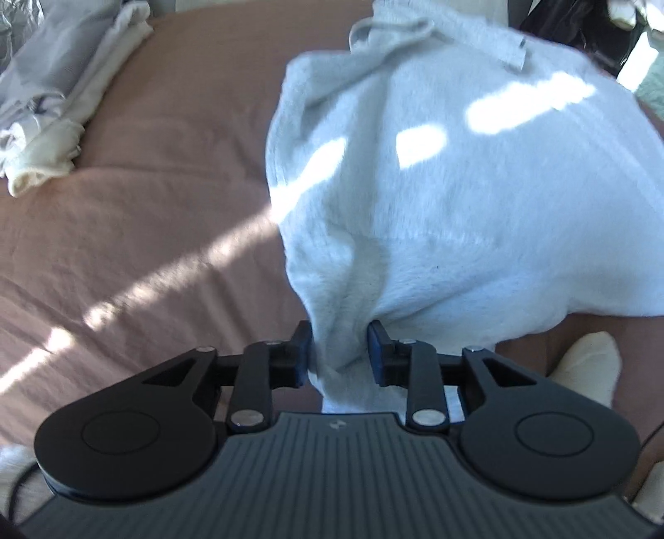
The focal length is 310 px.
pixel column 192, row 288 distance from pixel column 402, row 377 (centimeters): 13.7
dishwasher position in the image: No dishwasher in view
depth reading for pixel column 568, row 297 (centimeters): 15.7
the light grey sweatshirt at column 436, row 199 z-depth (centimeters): 17.7
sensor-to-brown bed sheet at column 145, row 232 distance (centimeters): 18.9
